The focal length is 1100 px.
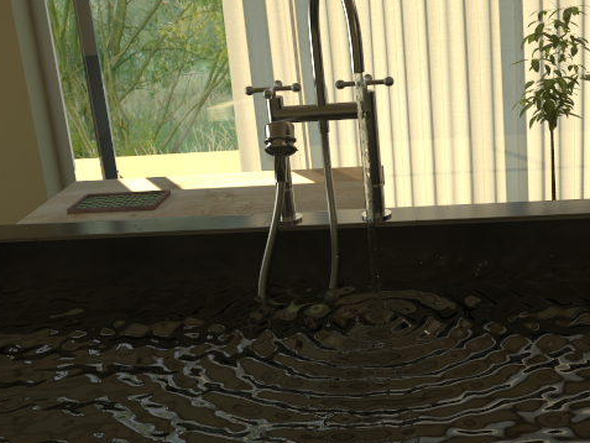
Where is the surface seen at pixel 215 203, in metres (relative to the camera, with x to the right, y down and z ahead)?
(-0.25, -0.06, 3.49)

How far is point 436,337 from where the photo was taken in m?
1.72

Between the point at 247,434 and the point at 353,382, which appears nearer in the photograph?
the point at 247,434

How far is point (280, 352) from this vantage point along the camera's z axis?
67.2 inches

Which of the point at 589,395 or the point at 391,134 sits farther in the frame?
the point at 391,134

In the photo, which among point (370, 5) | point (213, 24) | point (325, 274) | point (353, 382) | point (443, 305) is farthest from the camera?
point (213, 24)

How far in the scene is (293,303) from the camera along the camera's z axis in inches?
74.7

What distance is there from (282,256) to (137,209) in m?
1.60

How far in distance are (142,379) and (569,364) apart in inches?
25.1

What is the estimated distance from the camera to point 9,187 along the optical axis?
14.8 feet

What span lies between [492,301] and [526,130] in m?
2.28

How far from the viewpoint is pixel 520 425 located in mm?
1408

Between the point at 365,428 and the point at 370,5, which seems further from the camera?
the point at 370,5

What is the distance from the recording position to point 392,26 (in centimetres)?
398

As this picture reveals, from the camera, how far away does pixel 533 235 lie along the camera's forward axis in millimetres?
1881

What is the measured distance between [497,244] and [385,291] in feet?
0.69

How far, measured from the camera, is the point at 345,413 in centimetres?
148

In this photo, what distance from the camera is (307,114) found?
1925 mm

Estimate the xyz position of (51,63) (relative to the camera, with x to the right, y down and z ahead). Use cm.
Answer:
(-98, -63, 450)

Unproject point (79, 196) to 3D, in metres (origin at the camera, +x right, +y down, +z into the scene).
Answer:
(-0.73, -0.08, 3.76)

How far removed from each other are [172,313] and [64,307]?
0.23m

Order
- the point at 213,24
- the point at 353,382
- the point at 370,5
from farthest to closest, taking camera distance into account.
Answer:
1. the point at 213,24
2. the point at 370,5
3. the point at 353,382

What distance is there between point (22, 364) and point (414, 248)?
0.69 m
